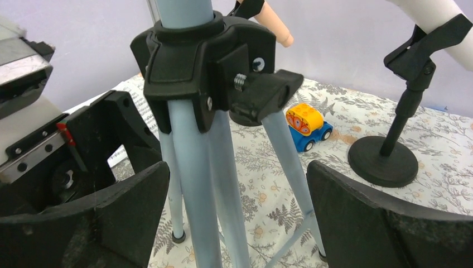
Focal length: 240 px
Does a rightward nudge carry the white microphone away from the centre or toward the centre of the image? away from the centre
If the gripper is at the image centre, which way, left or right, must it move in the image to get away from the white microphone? left
